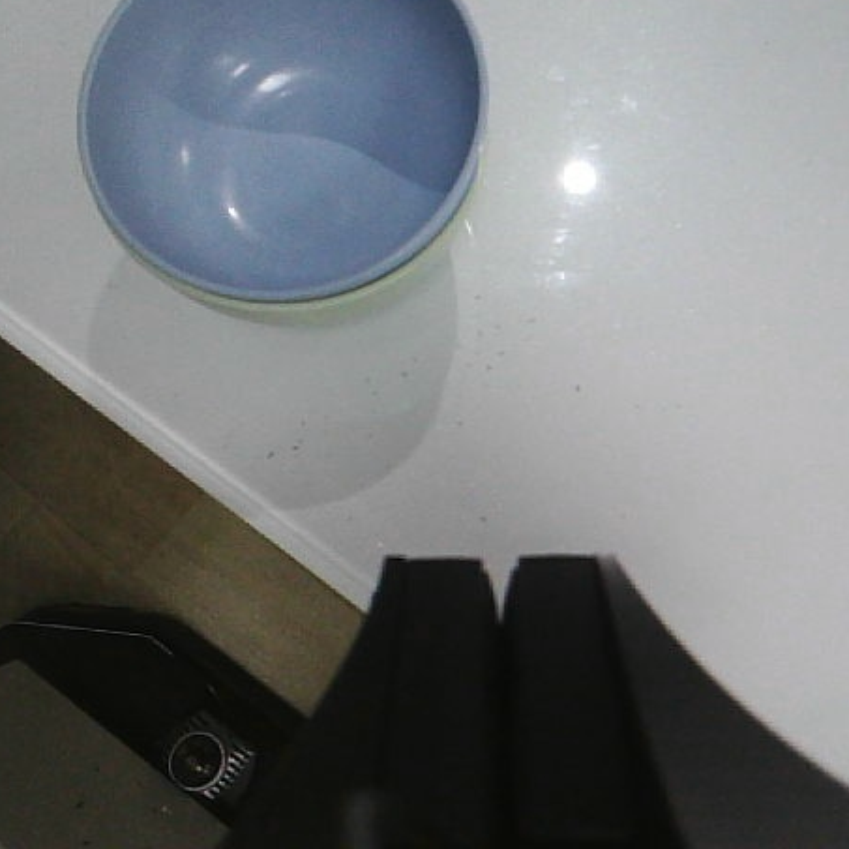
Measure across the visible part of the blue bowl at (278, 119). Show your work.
True span: about 12.9 cm
Opposite edges: (79, 126), (478, 126)
Span in pixels = 478 - 79 = 399 px
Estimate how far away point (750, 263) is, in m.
0.366
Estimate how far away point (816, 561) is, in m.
0.326
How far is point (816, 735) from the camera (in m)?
0.307
